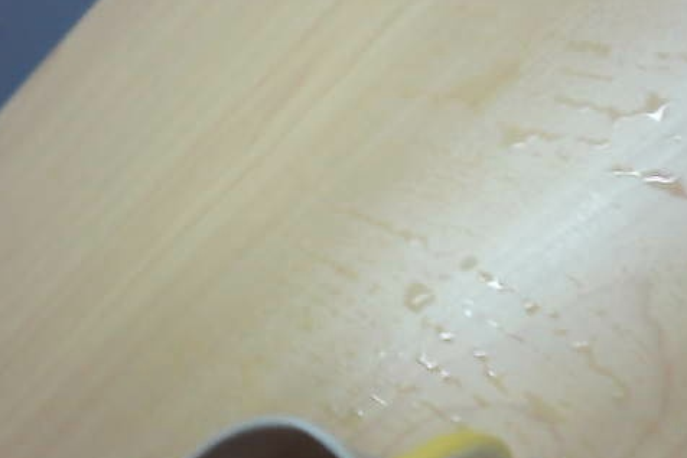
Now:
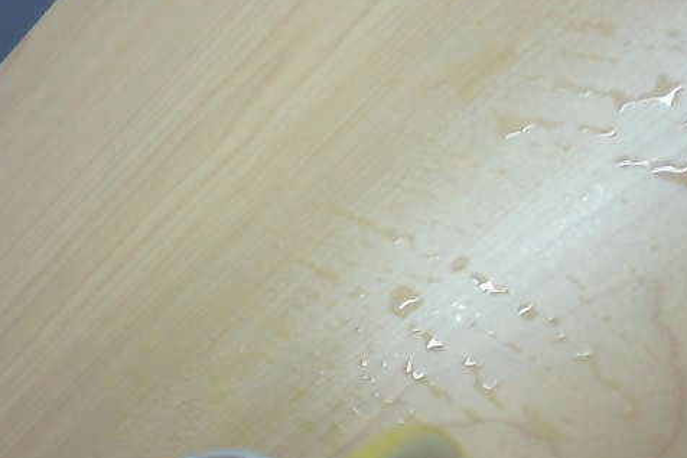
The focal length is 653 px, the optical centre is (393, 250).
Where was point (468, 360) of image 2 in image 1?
[477, 351]
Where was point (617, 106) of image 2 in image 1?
[611, 120]
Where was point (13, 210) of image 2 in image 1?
[49, 211]
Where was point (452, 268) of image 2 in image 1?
[462, 266]
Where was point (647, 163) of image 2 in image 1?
[638, 173]
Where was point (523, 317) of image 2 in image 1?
[526, 311]
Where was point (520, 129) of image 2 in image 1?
[524, 140]
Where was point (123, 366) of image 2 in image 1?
[157, 356]
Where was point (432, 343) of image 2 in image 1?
[443, 335]
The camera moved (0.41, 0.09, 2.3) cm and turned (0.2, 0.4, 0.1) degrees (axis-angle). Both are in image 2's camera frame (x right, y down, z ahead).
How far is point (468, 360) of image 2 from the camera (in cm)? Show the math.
In image 1: (477, 351)
Lens distortion: small
With the camera's turn undone = (477, 351) rotated by (-0.2, -0.4, -0.1) degrees = (473, 353)
Parallax in y = 353 − 360 = -7 px, too small to triangulate
Depth by eye ≈ 21.1 cm
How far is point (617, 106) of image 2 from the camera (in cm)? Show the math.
In image 1: (611, 120)
Lens distortion: small
With the camera's turn undone = (611, 120) rotated by (-0.2, -0.4, -0.1) degrees = (606, 122)
Parallax in y = 122 − 106 = 16 px
Pixels from centre = 122 − 250 = -128 px
Depth = (focal length × move down − pixels from centre × move ahead) / parallax = (653 × 0.09 − (-128) × 2.3) / 16 = (58.77 − (-294.4)) / 16 = 353.17 / 16 = 22.1 cm
